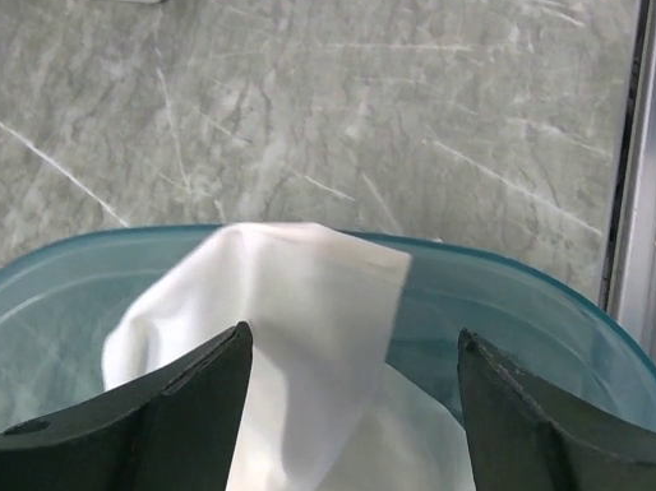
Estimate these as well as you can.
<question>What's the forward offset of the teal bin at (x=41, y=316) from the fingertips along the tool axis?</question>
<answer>Along the tool axis, the teal bin at (x=41, y=316) sits beyond the tool tip by 2.0cm.</answer>
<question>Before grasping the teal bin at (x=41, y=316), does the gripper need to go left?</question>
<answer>Yes.</answer>
